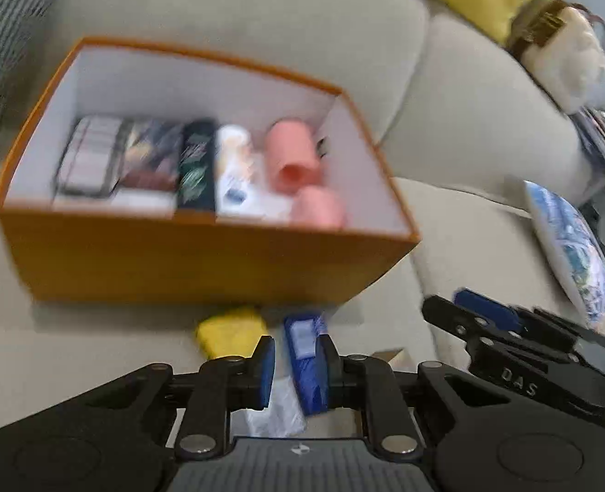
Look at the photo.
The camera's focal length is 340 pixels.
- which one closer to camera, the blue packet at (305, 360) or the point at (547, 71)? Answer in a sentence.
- The closer one is the blue packet at (305, 360).
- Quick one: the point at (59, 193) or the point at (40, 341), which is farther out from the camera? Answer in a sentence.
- The point at (59, 193) is deeper.
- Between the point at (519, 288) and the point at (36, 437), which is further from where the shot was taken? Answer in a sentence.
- It's the point at (519, 288).
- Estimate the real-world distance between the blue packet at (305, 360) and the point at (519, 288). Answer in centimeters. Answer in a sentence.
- It's about 46.7 cm.
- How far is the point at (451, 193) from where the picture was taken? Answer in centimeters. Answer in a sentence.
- I'd say 60.2 cm.
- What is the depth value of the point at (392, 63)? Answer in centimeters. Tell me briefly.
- Roughly 42.1 cm.
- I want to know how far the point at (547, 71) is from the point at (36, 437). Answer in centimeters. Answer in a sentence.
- That's roughly 87.5 cm.
